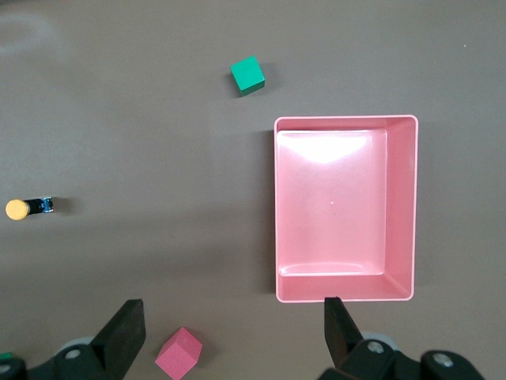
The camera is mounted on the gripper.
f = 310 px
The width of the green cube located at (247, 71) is 4.8 centimeters.
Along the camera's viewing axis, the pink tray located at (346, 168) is 60.9 centimeters out.
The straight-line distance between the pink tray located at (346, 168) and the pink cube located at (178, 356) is 49.4 centimeters.
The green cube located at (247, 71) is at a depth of 55.3 centimeters.
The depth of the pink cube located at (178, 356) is 58.8 centimeters.
